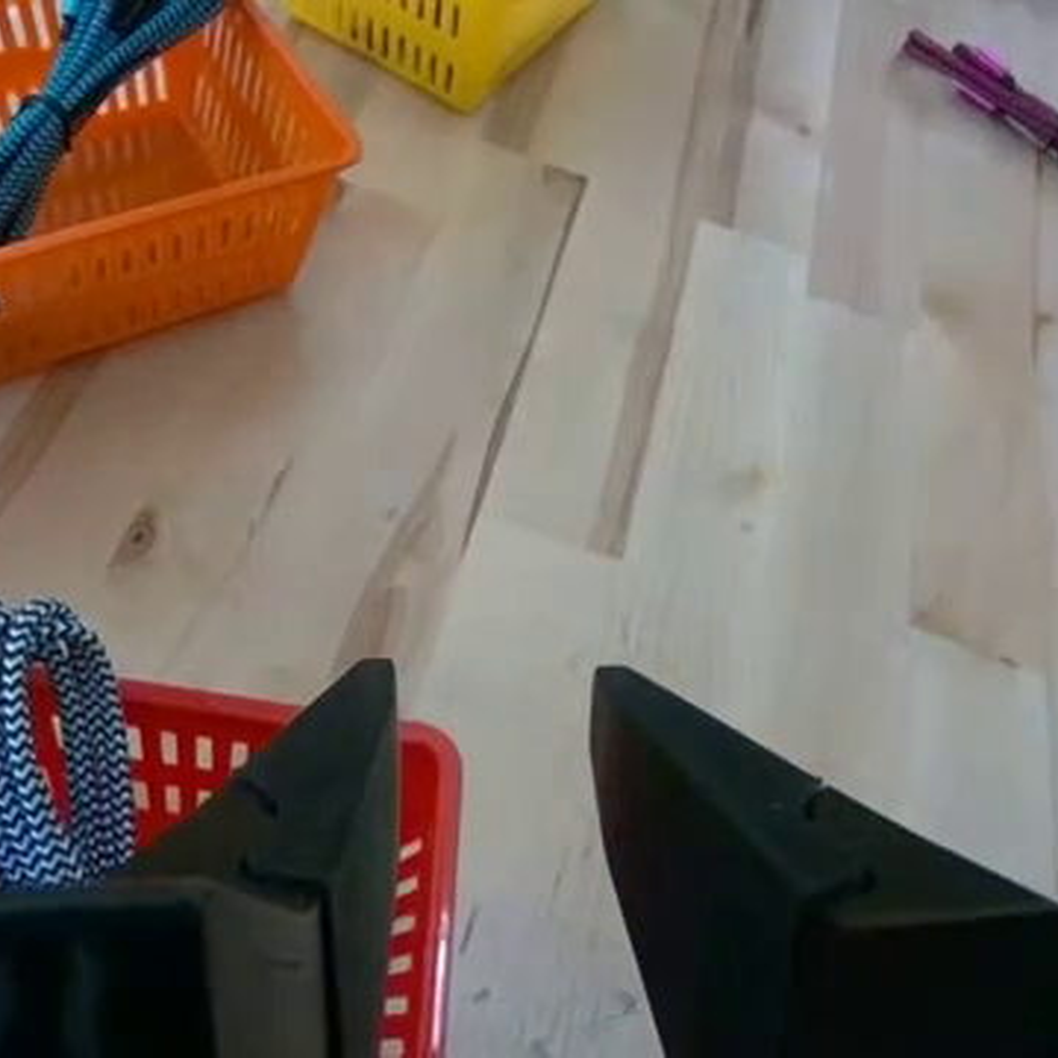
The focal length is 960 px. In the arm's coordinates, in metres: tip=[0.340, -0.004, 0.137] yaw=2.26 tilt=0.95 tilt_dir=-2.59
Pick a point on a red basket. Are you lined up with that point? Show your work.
Red basket: at (198, 730)
Going straight down, the gripper lands at: (359, 940)
Error right in the image ≈ -0.039 m
Error up in the image ≈ 0.028 m
Image right, in the arm's axes = (cos(yaw), sin(yaw)) = (cos(2.26), sin(2.26)) = (-0.636, 0.772)
Image up, in the arm's axes = (-sin(yaw), cos(yaw)) = (-0.772, -0.636)
Move = error right × image right + error up × image up = -0.039 × (-0.636, 0.772) + 0.028 × (-0.772, -0.636) = (0.003, -0.048) m
Target = tip + move = (0.340, -0.004) + (0.003, -0.048) = (0.343, -0.052) m
Length of the move = √(0.003² + (-0.048)²) = 0.048 m
Lined up (within 0.02 m)? 0.048 ≥ 0.02, so no
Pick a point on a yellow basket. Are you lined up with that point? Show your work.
Yellow basket: at (454, 45)
Going straight down, the gripper lands at: (359, 940)
Error right in the image ≈ 0.018 m
Error up in the image ≈ 0.297 m
Image right, in the arm's axes = (cos(yaw), sin(yaw)) = (cos(2.26), sin(2.26)) = (-0.636, 0.772)
Image up, in the arm's axes = (-sin(yaw), cos(yaw)) = (-0.772, -0.636)
Move = error right × image right + error up × image up = 0.018 × (-0.636, 0.772) + 0.297 × (-0.772, -0.636) = (-0.241, -0.175) m
Target = tip + move = (0.340, -0.004) + (-0.241, -0.175) = (0.099, -0.179) m
Length of the move = √((-0.241)² + (-0.175)²) = 0.298 m
Lined up (within 0.02 m)? 0.298 ≥ 0.02, so no
